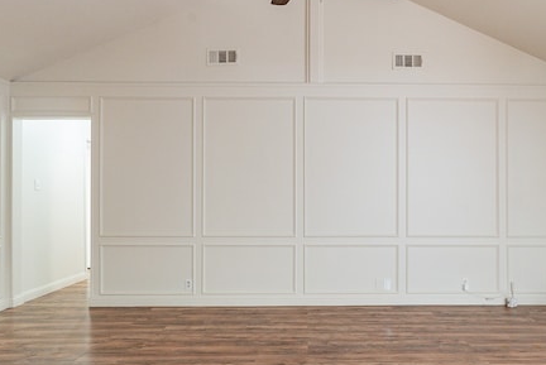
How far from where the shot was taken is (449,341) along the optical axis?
3653mm

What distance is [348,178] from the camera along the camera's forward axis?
5039mm

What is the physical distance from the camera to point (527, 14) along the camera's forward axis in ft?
13.8

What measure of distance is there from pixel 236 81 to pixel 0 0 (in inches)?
83.8

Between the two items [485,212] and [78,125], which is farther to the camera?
[78,125]

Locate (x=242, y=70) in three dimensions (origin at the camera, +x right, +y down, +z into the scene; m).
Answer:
(-0.32, -1.19, 5.14)

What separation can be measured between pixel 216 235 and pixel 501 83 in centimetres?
345

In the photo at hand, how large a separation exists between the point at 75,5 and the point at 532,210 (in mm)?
4858

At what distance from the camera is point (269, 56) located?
5.12 metres

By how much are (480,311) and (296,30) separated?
3.49 m

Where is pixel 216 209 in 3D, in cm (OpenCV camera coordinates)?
(-59, 28, 513)

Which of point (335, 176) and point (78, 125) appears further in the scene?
point (78, 125)

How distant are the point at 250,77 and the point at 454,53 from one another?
2.19 m

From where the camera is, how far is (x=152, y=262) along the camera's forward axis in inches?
204

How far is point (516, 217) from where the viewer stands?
4889mm

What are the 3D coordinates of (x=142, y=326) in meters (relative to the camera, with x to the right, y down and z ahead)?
(-1.16, 1.29, 4.37)

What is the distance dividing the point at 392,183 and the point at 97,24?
332cm

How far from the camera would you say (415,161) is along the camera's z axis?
196 inches

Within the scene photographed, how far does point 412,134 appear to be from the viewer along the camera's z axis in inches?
197

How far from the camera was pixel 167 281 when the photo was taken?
203 inches
